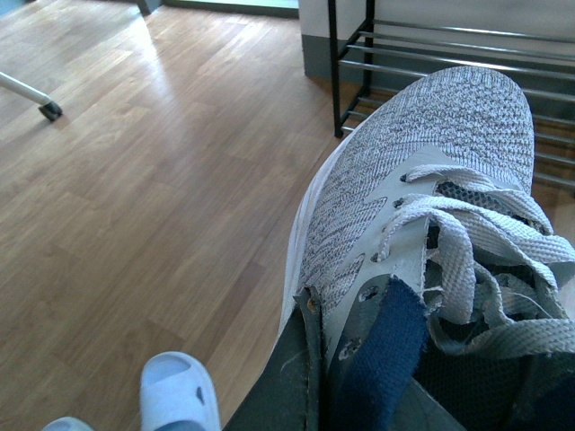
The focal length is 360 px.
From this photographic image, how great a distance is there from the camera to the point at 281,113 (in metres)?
0.935

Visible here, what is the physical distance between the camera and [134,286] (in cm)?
67.1

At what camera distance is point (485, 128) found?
0.151m

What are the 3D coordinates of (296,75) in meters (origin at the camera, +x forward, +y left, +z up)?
(1.039, -0.029, 0.420)

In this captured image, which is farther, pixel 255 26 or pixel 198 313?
pixel 255 26

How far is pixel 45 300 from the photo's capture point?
2.235 feet

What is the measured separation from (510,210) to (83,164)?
102.8cm

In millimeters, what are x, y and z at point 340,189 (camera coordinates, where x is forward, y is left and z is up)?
(144, -21, 12)

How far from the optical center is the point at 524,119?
159 millimetres

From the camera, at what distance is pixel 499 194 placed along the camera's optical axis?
11.2cm

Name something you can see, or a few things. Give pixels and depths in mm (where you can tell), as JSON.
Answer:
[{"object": "grey knit sneaker", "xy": [422, 171], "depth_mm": 119}, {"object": "pale blue slide", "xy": [180, 400]}, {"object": "shoe rack", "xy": [450, 48]}, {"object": "caster", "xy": [53, 110], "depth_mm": 1101}]

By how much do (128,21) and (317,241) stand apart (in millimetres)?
1778

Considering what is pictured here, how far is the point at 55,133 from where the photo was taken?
104.7cm

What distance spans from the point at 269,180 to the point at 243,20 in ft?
2.915

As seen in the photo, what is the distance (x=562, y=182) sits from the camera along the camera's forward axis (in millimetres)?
672

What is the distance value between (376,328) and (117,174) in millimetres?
933

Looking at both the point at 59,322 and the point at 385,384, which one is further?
the point at 59,322

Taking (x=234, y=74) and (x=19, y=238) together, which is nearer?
(x=19, y=238)
